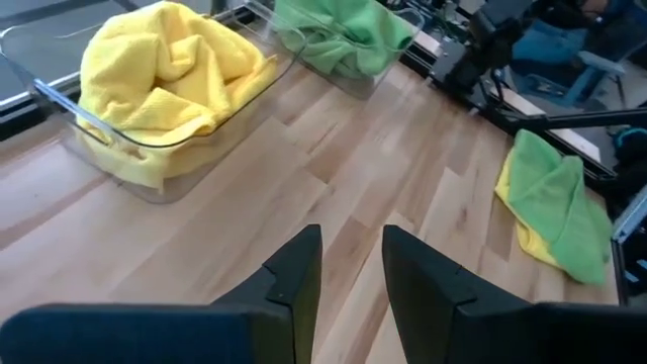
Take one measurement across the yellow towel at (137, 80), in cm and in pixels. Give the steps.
Actual span ≈ 13.4 cm
Edges: (85, 48), (214, 128)
Apparent span = √((214 − 85)² + (128 − 48)²) = 152 px
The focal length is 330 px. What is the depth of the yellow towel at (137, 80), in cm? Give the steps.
Distance = focal length × actual span / apparent span = 330 × 13.4 / 152 = 29.1 cm
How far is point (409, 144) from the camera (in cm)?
52.6
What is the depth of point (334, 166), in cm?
44.4
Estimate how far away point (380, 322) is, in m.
0.34
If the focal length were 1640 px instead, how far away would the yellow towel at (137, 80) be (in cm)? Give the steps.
Distance = focal length × actual span / apparent span = 1640 × 13.4 / 152 = 144.6 cm
